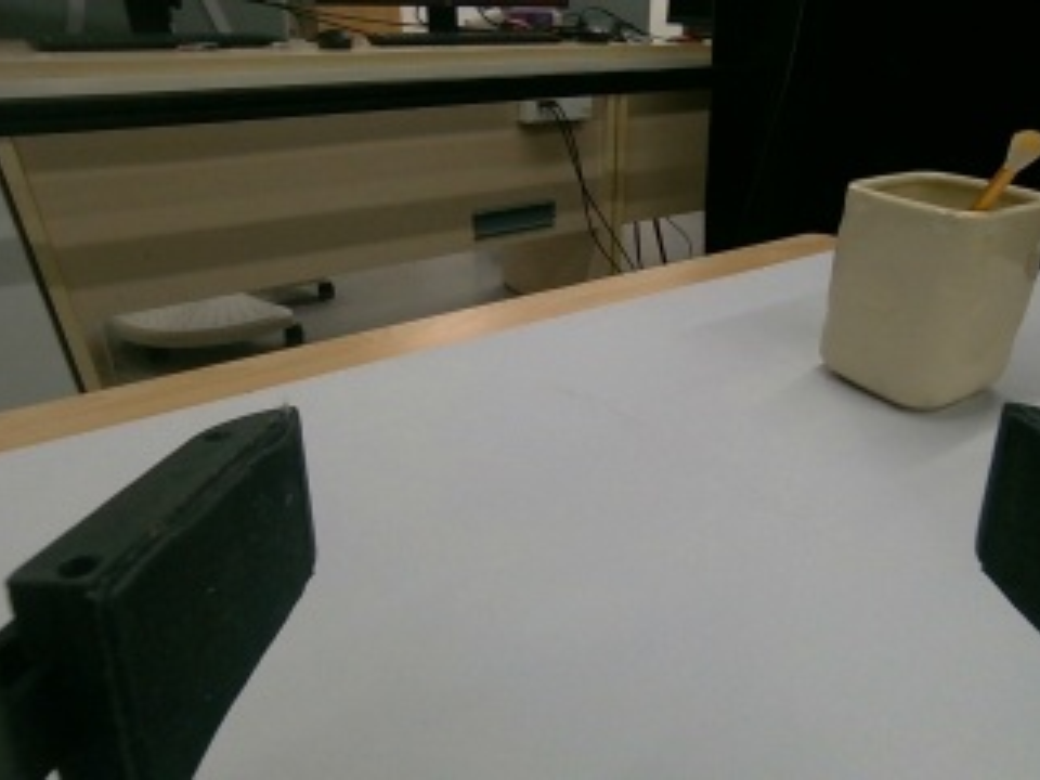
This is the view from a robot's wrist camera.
need width of the cup
Answer in cm. -> 9.7 cm.
what is distance of the cup to the camera
Answer in cm. -> 33.0 cm.
